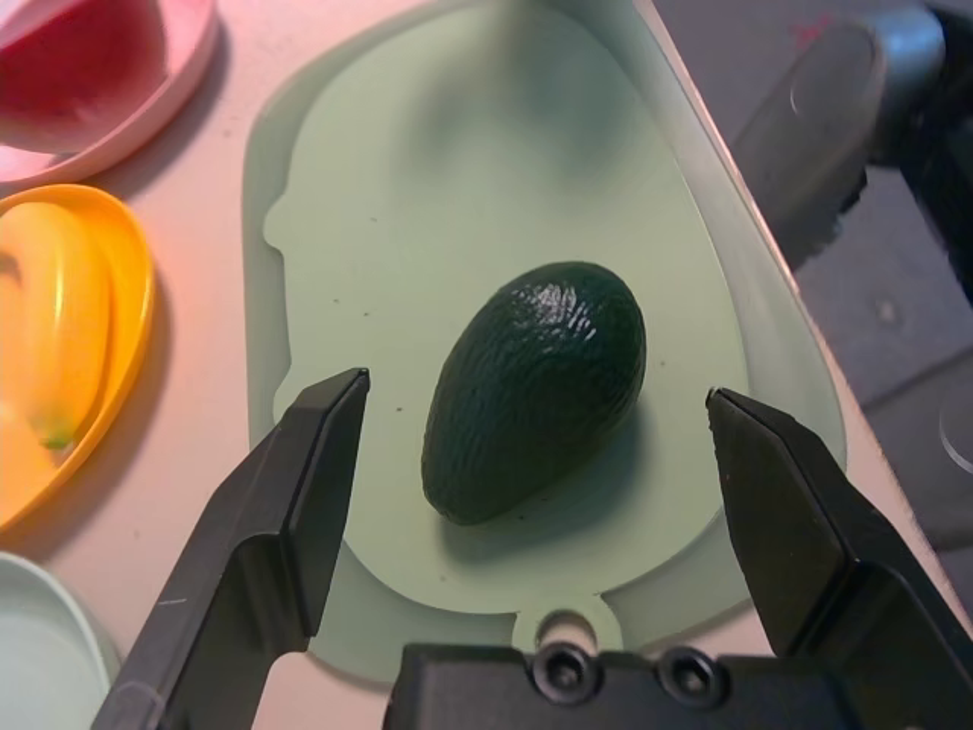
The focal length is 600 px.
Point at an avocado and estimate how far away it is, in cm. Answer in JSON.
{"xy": [535, 387], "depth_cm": 16.4}
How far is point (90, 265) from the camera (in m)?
0.291
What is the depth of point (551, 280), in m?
0.173
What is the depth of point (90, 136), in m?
0.361
